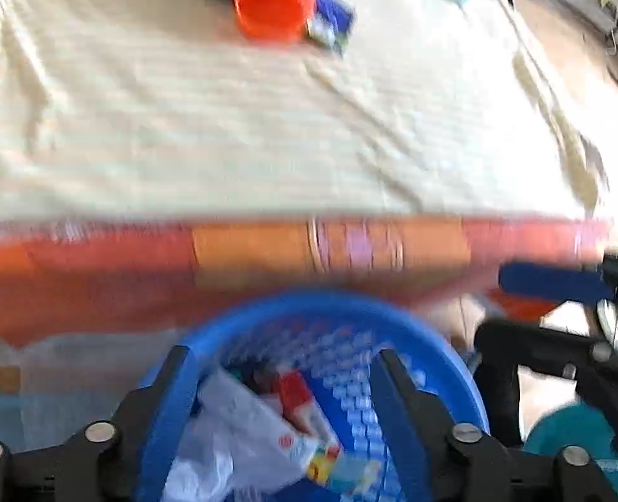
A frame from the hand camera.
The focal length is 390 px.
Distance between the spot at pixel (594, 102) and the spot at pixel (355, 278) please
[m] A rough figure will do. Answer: About 1.67 meters apart.
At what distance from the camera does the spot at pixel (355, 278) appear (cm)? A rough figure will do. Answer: About 21 centimeters from the camera.
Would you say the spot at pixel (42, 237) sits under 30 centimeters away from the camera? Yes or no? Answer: Yes.
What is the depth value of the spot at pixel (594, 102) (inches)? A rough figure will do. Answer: Approximately 48 inches.
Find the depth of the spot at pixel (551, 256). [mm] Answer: About 266 millimeters.
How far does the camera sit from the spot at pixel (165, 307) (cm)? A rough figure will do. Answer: Maybe 22 centimeters.
